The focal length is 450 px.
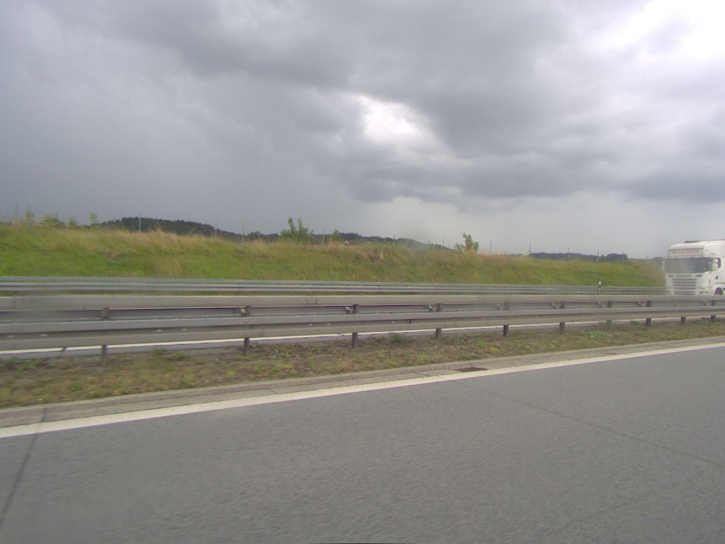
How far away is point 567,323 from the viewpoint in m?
12.3

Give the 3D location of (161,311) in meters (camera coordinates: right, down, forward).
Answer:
(-3.10, 0.58, 6.91)

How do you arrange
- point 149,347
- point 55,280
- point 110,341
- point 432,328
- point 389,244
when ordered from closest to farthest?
point 110,341 < point 149,347 < point 432,328 < point 55,280 < point 389,244

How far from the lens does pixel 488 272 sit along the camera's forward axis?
3333 centimetres

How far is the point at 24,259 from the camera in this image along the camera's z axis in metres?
19.8

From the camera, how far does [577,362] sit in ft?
25.3

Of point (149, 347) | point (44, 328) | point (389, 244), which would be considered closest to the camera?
point (44, 328)

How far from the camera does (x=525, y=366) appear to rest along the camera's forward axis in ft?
24.1

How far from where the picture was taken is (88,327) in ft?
19.5

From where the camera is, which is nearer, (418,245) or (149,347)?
(149,347)

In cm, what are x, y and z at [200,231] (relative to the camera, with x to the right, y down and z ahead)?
(-926, -219, 2550)

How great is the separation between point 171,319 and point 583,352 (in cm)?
771

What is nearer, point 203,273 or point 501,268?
point 203,273

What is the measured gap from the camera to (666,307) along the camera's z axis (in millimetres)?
13288

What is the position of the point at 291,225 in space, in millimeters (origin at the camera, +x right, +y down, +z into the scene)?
(-5544, -3439, 34805)

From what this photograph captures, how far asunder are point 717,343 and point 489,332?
5520 millimetres

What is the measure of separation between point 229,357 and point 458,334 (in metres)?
4.96

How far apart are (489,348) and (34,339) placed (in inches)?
286

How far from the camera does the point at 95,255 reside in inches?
847

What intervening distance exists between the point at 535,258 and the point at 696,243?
1172cm

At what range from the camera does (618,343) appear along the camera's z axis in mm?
10328

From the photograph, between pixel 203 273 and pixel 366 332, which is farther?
pixel 203 273

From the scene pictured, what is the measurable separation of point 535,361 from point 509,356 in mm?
794
